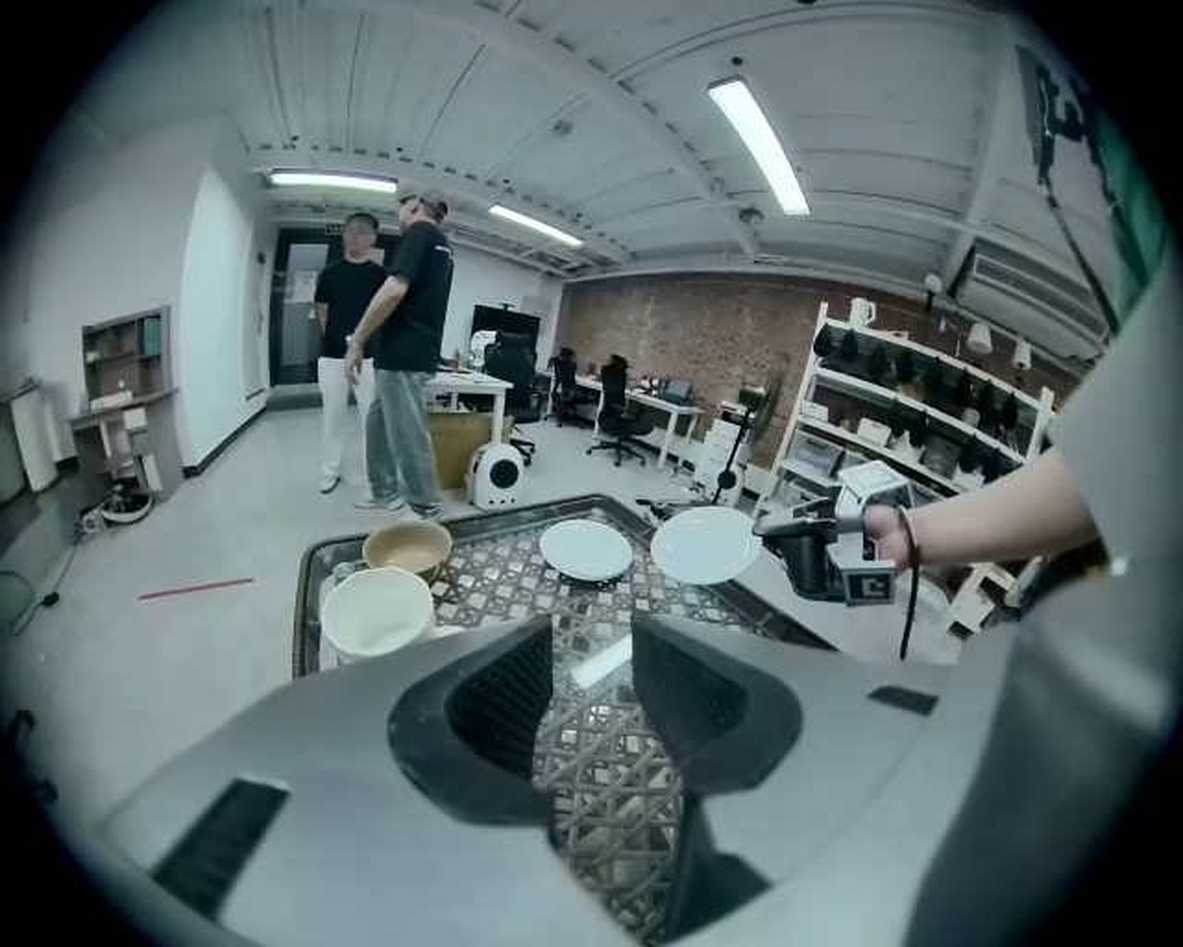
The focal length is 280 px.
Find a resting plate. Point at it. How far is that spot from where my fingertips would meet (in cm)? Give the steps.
Where the fingertips would meet: at (605, 607), depth ≈ 11.0 cm
Resting plate: at (586, 548), depth ≈ 48.9 cm
Ahead = object depth − fingertip depth = 48.9 − 11.0 = 37.9 cm
Right of the fingertips ≈ -0.7 cm
Down from the fingertips ≈ 7.0 cm
Distance = √(ahead² + right² + down²) = √(37.9² + (-0.7)² + 7.0²) = 38.5 cm
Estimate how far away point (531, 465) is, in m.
2.593
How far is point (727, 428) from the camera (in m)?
2.600
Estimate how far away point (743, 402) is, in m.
2.031
